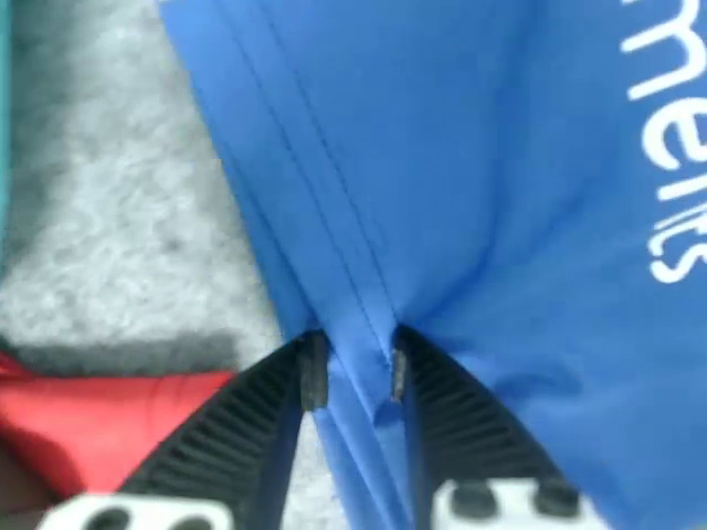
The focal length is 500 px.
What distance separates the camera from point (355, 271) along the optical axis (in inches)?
4.70

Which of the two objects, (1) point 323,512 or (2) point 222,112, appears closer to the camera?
(2) point 222,112

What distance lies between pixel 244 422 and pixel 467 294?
2.50 inches

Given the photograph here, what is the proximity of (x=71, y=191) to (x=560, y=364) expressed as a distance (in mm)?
126

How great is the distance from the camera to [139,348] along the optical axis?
0.122 m

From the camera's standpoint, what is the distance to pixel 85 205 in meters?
0.110

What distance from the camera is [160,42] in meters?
0.102

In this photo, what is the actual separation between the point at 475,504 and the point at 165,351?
0.081 metres

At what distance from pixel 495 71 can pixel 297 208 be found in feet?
0.173

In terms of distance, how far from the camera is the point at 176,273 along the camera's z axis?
4.60 inches

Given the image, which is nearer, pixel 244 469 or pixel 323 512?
pixel 244 469

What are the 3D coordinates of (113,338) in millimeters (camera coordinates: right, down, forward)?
(-55, 19, 120)

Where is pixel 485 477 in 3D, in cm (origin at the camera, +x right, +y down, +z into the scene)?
(2.3, 3.5, 8.1)

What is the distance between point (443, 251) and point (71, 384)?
0.308 feet

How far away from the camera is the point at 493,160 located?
117 millimetres

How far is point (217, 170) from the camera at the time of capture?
0.362 ft

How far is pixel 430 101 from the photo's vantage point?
0.110m

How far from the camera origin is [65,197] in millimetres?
109

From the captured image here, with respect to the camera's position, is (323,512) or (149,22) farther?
(323,512)

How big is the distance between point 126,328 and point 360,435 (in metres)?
0.065

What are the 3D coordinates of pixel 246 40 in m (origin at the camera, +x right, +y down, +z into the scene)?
(-0.019, -0.045, 0.102)
